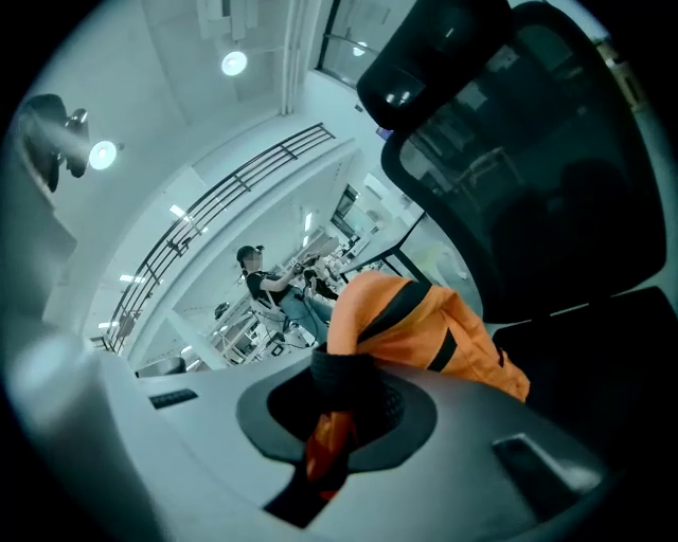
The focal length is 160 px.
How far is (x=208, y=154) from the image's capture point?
2.406 m

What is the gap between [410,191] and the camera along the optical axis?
294 millimetres

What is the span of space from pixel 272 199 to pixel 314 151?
4.278 feet

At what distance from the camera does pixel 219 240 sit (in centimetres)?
212.9

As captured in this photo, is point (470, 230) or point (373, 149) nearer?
point (470, 230)

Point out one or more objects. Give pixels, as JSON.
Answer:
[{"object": "bag", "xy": [424, 323]}]

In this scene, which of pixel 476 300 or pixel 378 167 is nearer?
pixel 476 300

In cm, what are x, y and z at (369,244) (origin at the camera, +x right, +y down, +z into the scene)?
(25.7, -22.7, 137.9)

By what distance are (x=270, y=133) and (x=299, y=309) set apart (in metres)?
3.902

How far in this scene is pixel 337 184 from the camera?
4424mm

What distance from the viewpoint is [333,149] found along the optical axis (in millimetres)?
2816

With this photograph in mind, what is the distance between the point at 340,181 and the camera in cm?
431.1

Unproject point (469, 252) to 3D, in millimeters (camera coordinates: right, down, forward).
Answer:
(252, -34, 261)

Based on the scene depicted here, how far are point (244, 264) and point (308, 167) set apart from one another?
2333 millimetres

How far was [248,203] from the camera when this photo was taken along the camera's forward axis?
224.0 cm

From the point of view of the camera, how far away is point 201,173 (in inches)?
93.32

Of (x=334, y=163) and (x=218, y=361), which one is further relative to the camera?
(x=334, y=163)

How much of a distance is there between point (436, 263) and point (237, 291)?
175.18 inches
